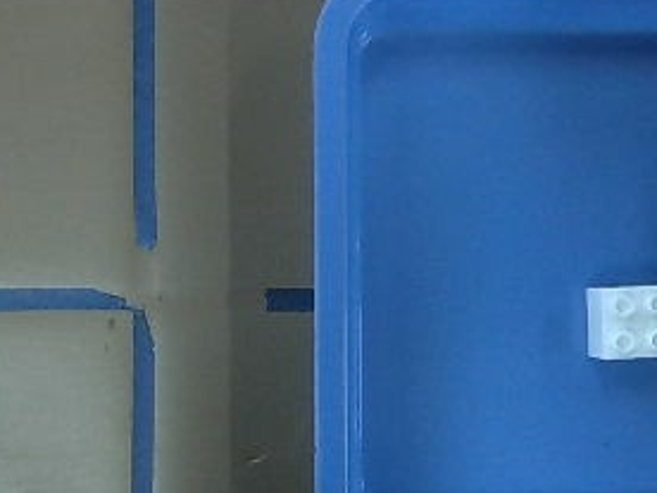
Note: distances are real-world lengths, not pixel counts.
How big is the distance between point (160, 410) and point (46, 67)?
0.528 feet

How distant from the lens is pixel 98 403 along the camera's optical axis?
0.495 meters

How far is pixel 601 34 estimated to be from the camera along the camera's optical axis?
1.679 ft

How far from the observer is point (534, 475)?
0.521m

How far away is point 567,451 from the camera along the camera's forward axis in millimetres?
523

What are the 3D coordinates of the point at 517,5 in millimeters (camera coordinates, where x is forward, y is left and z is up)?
(505, -82, 105)

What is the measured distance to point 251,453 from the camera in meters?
0.505

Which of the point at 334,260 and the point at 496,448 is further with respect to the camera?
the point at 496,448

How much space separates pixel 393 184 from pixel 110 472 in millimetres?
183

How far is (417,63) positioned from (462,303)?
0.360 ft

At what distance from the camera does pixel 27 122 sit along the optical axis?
1.588ft

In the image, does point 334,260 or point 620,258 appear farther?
point 620,258

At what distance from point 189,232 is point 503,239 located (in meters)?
0.142

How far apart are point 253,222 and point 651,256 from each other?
0.595 feet

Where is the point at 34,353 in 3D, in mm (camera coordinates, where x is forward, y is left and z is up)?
(490, 132, -48)

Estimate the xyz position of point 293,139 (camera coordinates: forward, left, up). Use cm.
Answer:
(49.9, 1.6, 4.7)

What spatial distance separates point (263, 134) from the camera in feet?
1.632

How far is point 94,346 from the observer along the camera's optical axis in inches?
19.42

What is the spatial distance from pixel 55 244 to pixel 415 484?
0.197 m

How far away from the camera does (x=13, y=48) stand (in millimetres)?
481

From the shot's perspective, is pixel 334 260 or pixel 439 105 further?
pixel 439 105
